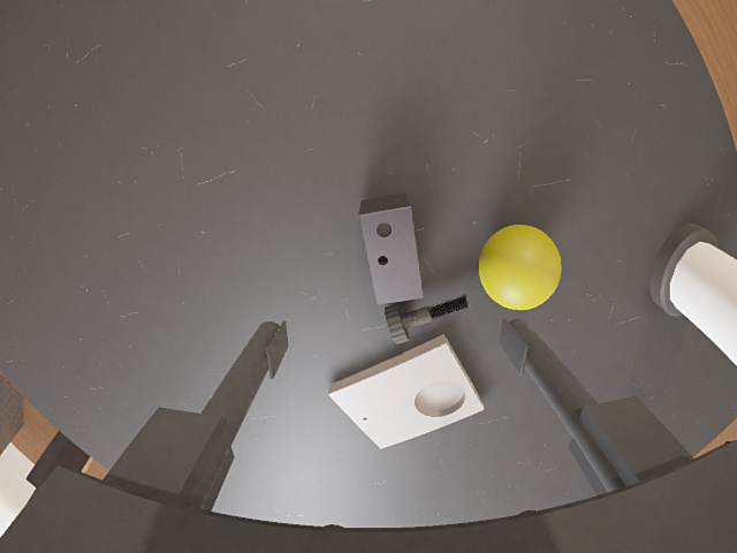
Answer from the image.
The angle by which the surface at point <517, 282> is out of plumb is 65 degrees.
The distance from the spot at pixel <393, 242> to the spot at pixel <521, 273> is 78 mm.
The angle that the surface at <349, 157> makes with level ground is 0 degrees.
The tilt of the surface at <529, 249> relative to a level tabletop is 48 degrees.
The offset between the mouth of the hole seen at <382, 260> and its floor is 8 mm.
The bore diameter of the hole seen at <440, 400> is 47 mm.
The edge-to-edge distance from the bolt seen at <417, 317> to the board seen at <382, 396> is 22 mm.
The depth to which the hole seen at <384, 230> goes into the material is 5 mm.
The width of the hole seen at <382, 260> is 6 mm.
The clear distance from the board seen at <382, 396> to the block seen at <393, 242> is 60 mm.
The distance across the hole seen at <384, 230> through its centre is 9 mm.
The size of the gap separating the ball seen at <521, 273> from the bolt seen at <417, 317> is 16 mm.
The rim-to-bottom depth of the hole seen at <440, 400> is 9 mm.
